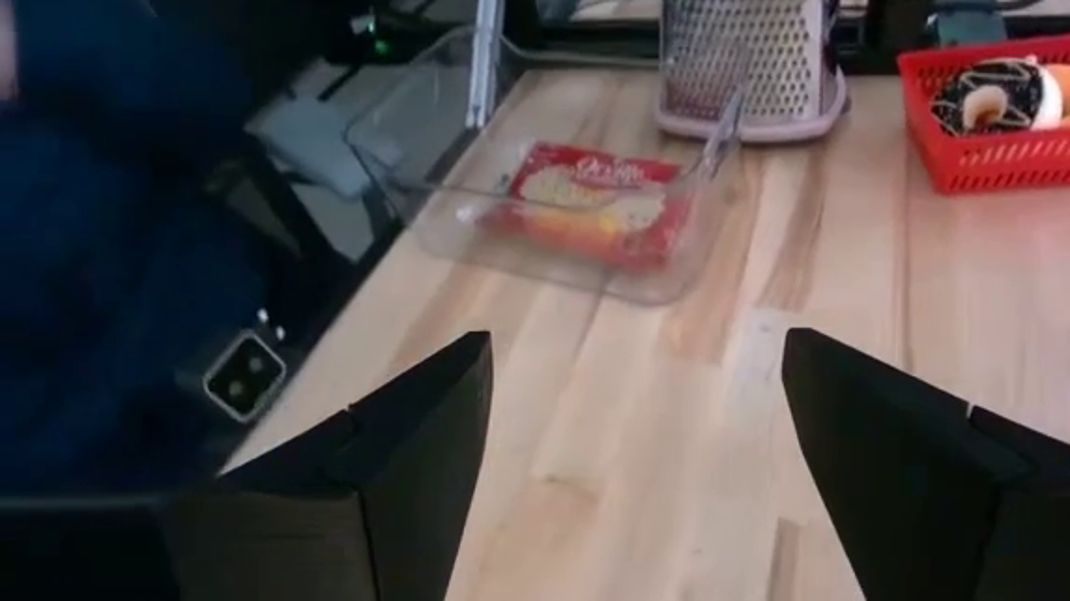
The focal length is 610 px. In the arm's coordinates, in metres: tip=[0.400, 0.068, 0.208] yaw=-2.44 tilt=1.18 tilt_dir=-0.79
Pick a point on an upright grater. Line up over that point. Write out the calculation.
Upright grater: pixel (752, 25)
Going straight down, the gripper lands: below the image
Error right in the image ≈ 0.084 m
Error up in the image ≈ 0.377 m
Image right, in the arm's axes = (cos(yaw), sin(yaw)) = (cos(-2.44), sin(-2.44)) = (-0.764, -0.645)
Image up, in the arm's axes = (-sin(yaw), cos(yaw)) = (0.645, -0.764)
Move = error right * image right + error up * image up = 0.084 * (-0.764, -0.645) + 0.377 * (0.645, -0.764) = (0.179, -0.342) m
Target = tip + move = (0.400, 0.068) + (0.179, -0.342) = (0.579, -0.274) m
Distance to move = sqrt(0.179^2 + (-0.342)^2) = 0.386 m
Lined up before the move (within 0.02 m)? 0.386 >= 0.02, so no
